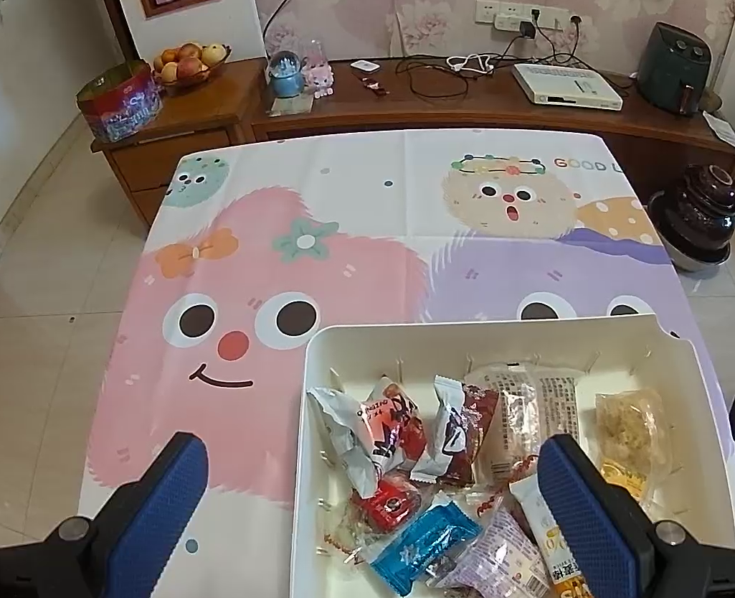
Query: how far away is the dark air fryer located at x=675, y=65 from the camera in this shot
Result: Its depth is about 1059 millimeters.
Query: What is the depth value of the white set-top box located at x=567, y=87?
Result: Maybe 1190 millimeters.
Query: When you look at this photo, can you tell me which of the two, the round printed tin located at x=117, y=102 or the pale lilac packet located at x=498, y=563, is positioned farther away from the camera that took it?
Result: The round printed tin is the farther one.
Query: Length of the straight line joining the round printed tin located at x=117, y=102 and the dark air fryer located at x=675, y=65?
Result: They're about 1728 millimeters apart.
